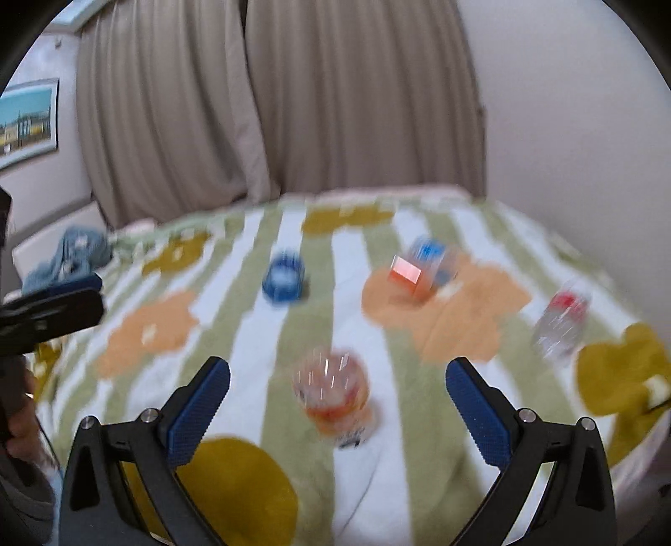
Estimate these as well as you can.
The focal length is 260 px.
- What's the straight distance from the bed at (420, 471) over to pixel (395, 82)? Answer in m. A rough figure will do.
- Straight line: 1.21 m.
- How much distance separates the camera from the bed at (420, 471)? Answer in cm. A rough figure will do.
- Close to 16 cm.
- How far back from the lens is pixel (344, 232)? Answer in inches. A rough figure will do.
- About 22 in.
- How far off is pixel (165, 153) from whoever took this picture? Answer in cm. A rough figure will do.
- 90 cm.
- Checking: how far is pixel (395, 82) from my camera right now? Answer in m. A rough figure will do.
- It's 0.82 m away.
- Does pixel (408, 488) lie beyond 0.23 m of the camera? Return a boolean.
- False
